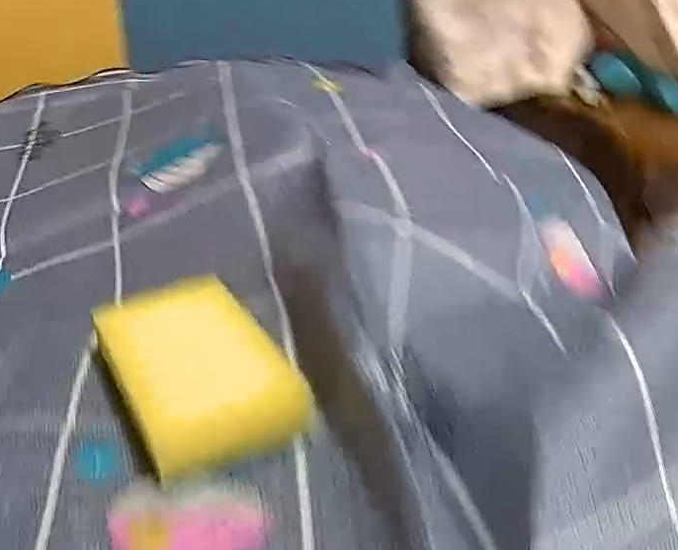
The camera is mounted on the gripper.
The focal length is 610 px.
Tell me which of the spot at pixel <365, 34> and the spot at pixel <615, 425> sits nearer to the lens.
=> the spot at pixel <615, 425>
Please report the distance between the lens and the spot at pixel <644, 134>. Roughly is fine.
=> approx. 70 cm
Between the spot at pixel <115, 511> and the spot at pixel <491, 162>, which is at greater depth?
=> the spot at pixel <491, 162>
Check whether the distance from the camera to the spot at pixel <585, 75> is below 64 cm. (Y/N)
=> N
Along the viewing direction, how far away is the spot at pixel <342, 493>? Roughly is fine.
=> approx. 23 cm
